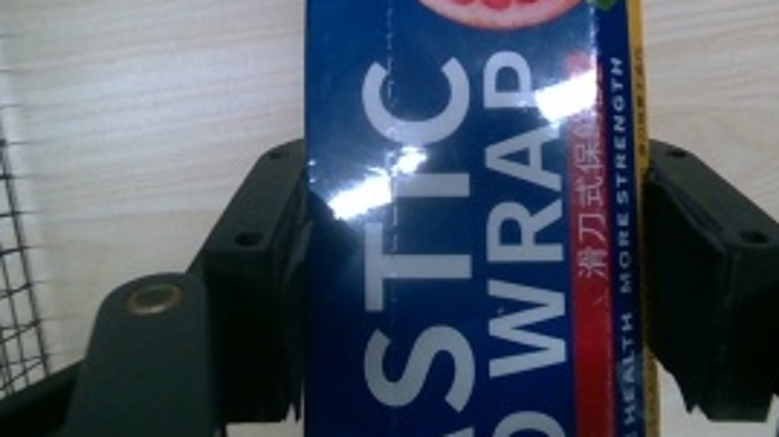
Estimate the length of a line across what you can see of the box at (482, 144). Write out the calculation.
Actual span ≈ 4.5 cm
Edge pixels: (308, 144), (644, 144)
Span in pixels = 644 − 308 = 336 px
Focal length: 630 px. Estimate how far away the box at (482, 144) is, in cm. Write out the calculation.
Depth = focal length × actual span / span in pixels = 630 × 4.5 / 336 = 8.4 cm
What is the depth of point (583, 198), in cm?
8.3
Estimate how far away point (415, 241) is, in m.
0.083
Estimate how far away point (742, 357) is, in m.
0.073
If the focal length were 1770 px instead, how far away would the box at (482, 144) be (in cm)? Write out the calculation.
Depth = focal length × actual span / span in pixels = 1770 × 4.5 / 336 = 23.7 cm
